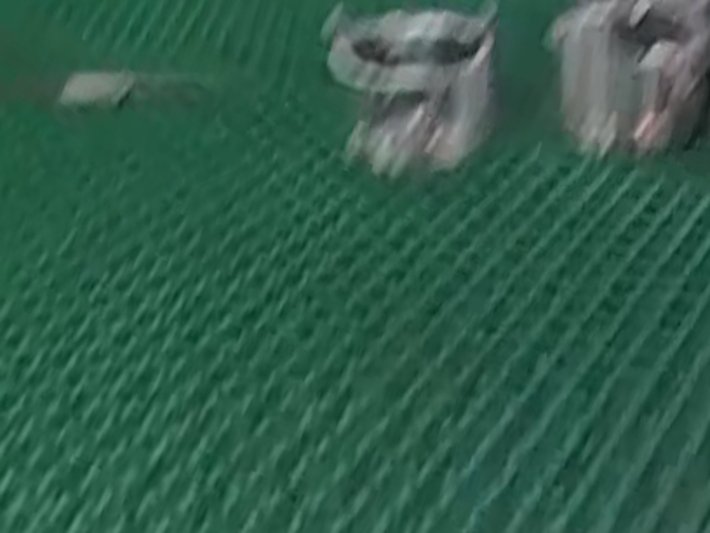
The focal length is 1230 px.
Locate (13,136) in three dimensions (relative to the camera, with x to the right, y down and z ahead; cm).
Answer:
(-14.0, -5.3, 51.2)

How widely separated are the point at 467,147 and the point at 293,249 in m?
0.089

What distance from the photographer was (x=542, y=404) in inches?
14.37

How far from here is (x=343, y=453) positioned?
0.355 metres

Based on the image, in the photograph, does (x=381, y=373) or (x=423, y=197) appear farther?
(x=423, y=197)

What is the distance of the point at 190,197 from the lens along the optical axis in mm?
481

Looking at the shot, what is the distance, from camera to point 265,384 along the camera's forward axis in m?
0.385

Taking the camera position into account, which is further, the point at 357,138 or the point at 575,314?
the point at 357,138

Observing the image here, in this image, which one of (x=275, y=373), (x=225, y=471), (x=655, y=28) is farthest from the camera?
(x=655, y=28)

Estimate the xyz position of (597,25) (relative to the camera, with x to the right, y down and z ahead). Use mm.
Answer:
(96, -96, 485)

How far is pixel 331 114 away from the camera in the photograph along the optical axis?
1.682 feet

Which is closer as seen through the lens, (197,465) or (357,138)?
(197,465)

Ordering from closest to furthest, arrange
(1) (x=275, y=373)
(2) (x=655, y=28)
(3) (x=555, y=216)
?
(1) (x=275, y=373), (3) (x=555, y=216), (2) (x=655, y=28)

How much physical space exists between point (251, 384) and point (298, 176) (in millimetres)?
131

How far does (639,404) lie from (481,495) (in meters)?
0.061

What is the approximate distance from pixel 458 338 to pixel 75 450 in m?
0.122

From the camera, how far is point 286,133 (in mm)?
521

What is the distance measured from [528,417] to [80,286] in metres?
0.167

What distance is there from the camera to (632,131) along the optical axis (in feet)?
1.615

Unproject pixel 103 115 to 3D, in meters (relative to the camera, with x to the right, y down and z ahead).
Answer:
(-0.107, -0.064, 0.530)

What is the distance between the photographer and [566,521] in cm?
33.1

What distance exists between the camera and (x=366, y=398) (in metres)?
0.375
